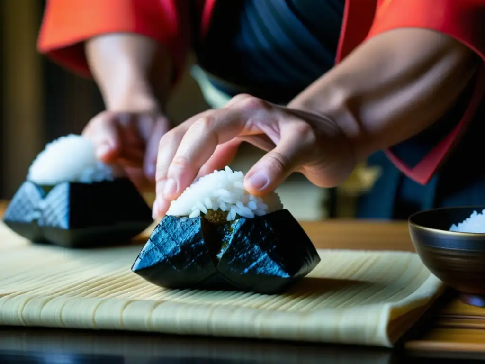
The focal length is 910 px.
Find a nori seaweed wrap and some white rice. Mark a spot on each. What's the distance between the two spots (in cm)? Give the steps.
Nori seaweed wrap: pixel (227, 251), depth ≈ 58.8 cm
White rice: pixel (222, 197), depth ≈ 59.5 cm
Difference in the image plane ≈ 3.5 cm
Depth difference = 59.5 − 58.8 = 0.7 cm
Total distance = √(difference in the image plane² + depth difference²) = √(3.5² + 0.7²) = 3.6 cm
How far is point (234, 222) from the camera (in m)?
0.599
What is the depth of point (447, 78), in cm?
71.2
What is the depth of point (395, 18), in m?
0.707
